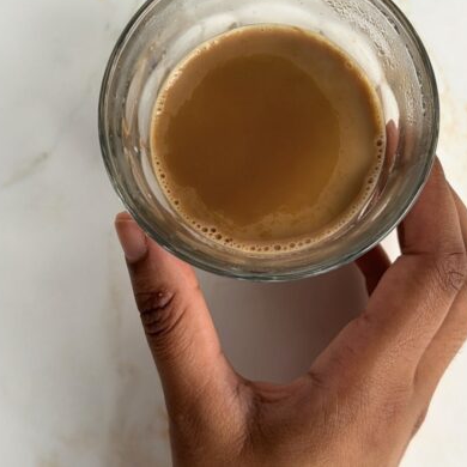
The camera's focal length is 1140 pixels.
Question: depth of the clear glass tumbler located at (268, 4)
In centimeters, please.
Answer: 31 centimeters

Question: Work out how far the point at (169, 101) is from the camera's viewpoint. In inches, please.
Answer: 12 inches

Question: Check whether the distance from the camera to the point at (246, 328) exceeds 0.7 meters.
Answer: no

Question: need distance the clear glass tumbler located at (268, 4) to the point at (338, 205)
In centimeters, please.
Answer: 6 centimeters

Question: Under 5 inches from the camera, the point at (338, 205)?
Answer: no

